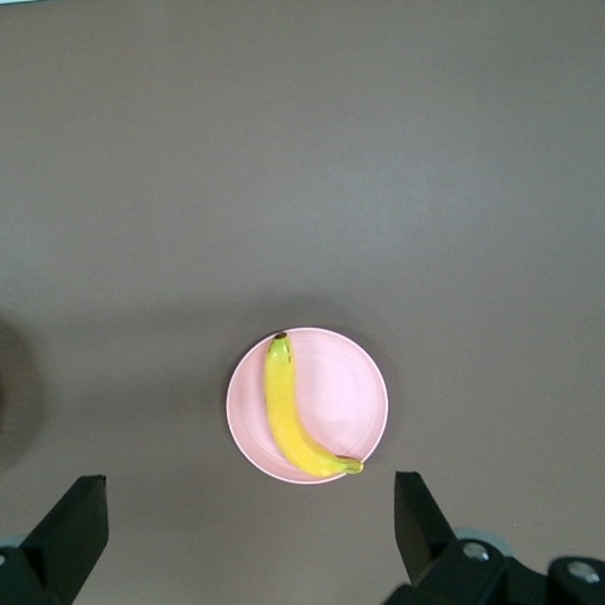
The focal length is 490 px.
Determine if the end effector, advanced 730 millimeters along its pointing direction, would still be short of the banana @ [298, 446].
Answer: nope
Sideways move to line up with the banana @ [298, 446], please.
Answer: 3.3 centimeters to the right
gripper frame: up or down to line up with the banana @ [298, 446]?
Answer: down
